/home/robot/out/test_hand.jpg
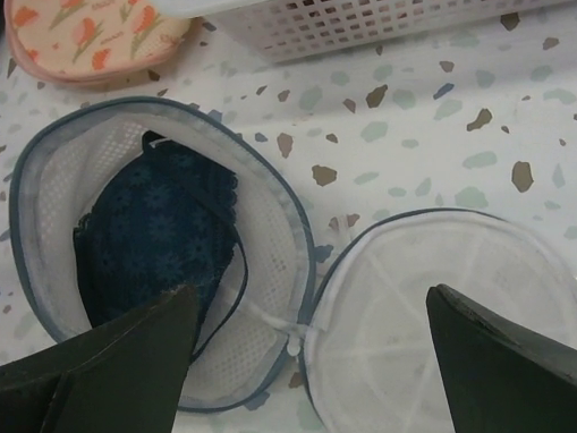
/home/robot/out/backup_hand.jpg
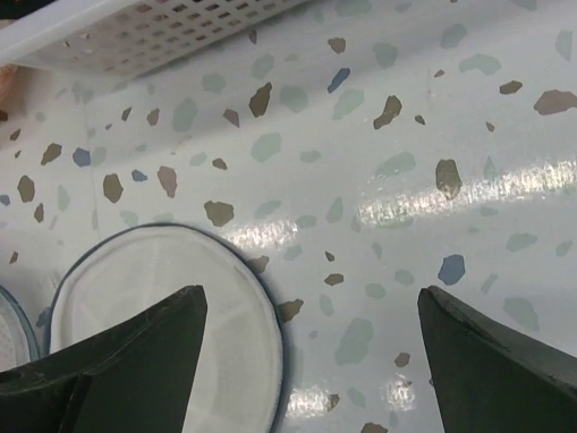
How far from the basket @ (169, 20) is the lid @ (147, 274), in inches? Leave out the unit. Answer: 5.6
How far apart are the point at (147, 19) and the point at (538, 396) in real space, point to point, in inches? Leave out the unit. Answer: 8.3
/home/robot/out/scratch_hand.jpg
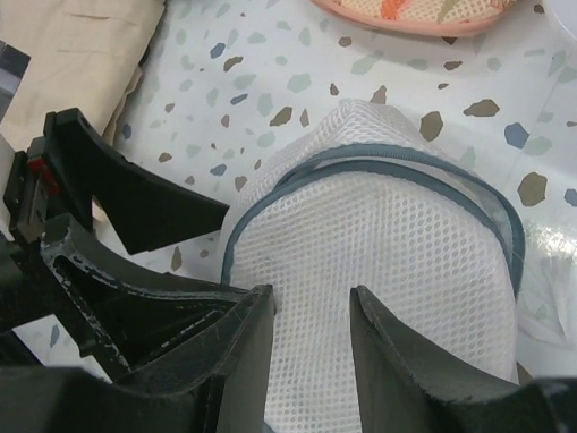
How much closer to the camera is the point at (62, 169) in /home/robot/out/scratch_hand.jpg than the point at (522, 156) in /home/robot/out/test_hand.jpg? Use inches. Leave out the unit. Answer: 1.6
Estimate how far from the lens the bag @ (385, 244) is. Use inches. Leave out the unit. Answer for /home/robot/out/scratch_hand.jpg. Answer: 8.6
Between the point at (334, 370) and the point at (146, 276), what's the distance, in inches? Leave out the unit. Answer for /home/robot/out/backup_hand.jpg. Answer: 5.0
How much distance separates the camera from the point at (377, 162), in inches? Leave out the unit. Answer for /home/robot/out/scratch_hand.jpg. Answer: 8.5
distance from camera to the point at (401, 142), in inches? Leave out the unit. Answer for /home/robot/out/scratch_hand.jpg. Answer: 8.1
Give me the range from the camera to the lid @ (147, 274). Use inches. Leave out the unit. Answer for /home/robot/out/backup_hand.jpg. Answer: 10.8
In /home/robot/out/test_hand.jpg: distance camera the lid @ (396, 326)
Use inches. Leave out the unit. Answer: 10.4
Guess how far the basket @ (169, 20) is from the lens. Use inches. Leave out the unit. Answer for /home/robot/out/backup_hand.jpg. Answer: 8.5
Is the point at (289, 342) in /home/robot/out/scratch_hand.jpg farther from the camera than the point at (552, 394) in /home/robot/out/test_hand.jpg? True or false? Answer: true
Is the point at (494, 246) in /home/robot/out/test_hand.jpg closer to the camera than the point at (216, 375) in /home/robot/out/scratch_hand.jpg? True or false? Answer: false
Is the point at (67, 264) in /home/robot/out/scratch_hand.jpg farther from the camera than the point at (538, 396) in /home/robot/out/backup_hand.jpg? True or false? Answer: true
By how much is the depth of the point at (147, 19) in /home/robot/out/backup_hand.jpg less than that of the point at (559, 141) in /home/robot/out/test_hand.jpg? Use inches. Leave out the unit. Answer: 2.4
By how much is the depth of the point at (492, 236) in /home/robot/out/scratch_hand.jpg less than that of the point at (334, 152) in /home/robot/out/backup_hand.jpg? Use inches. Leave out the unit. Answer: 1.7
